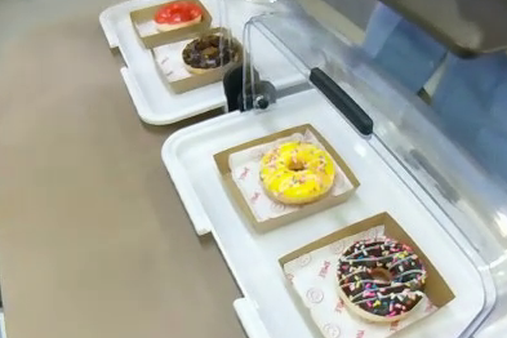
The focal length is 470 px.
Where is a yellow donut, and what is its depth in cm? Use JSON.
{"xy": [296, 170], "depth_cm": 56.6}
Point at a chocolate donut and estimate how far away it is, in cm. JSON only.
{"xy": [382, 276], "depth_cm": 45.9}
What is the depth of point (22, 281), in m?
0.521
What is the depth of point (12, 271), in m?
0.531
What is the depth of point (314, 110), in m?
0.660
